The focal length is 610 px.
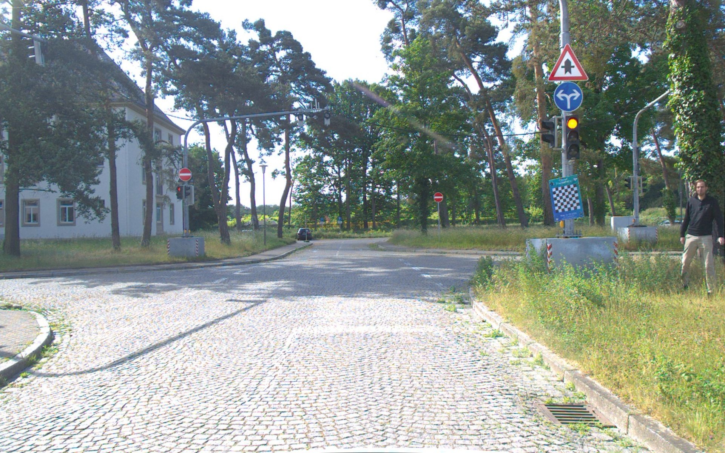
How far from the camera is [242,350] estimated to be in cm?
765

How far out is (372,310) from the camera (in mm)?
11039

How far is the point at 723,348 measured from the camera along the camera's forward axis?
16.9 feet

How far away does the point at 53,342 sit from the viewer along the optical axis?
377 inches

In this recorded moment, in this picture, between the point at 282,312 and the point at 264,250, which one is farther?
the point at 264,250

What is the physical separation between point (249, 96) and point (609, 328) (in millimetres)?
29521

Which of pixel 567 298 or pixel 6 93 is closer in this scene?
pixel 567 298

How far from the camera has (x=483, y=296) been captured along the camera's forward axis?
11.2 meters

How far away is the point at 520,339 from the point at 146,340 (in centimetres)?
533

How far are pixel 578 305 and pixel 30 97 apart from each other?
2489 centimetres

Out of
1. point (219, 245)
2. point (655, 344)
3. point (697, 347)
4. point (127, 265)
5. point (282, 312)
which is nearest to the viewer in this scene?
point (697, 347)

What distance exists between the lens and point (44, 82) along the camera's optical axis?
25.1 metres

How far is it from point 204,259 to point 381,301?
18503 mm

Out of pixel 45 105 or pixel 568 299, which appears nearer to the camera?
pixel 568 299

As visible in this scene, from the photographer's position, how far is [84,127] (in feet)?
90.2

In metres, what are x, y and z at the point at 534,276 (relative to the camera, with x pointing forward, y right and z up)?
(10.24, 2.79, -0.86)

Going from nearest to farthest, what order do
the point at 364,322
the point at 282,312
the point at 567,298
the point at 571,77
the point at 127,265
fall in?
1. the point at 567,298
2. the point at 364,322
3. the point at 282,312
4. the point at 571,77
5. the point at 127,265

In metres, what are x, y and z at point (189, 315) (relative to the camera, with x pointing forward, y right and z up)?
(11.30, -3.31, -1.63)

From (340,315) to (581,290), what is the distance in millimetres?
4020

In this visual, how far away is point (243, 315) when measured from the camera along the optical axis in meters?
10.7

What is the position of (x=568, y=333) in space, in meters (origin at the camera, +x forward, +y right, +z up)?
(7.12, 2.33, -1.24)

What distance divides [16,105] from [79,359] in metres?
22.7

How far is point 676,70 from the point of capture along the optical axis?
534 inches
